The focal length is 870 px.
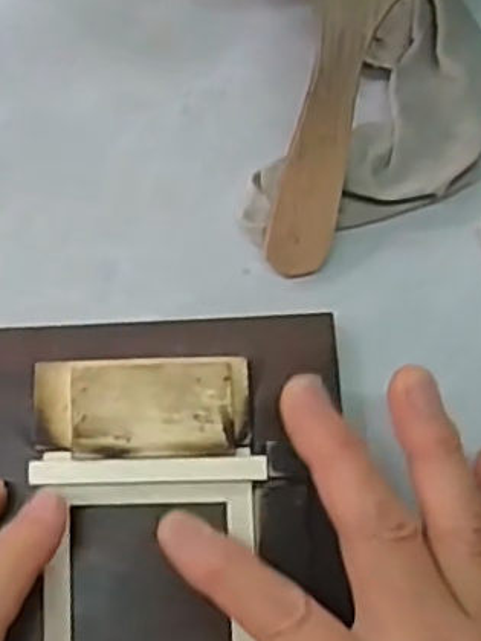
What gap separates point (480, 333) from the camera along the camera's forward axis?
32.7 cm

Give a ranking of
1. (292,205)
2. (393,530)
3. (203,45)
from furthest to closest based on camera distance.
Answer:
(203,45) → (292,205) → (393,530)

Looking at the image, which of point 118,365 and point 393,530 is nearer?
point 393,530

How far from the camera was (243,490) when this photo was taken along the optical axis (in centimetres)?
29.0

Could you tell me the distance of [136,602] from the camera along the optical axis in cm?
28.1

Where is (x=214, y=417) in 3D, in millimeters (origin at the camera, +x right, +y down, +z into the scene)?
(-9, 33, 292)

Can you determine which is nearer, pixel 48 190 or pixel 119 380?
pixel 119 380

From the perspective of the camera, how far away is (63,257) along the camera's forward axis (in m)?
0.322

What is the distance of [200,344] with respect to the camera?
0.311 meters

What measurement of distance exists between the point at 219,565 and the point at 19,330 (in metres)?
0.114

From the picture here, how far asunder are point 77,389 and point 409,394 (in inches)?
4.27

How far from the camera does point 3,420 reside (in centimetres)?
29.2

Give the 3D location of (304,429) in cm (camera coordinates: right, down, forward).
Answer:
(1.9, 3.4, 26.9)

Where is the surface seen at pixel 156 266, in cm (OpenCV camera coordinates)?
(-3.2, -2.0, 32.7)

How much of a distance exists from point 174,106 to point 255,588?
0.190 meters

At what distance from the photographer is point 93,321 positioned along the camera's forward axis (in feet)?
1.029

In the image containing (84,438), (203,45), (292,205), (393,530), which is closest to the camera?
(393,530)

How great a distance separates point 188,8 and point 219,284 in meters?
0.112

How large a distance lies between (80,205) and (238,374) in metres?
0.092

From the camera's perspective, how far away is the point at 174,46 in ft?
1.157

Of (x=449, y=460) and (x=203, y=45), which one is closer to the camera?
(x=449, y=460)

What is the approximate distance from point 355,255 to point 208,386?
3.02 inches

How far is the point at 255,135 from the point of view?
1.134 feet
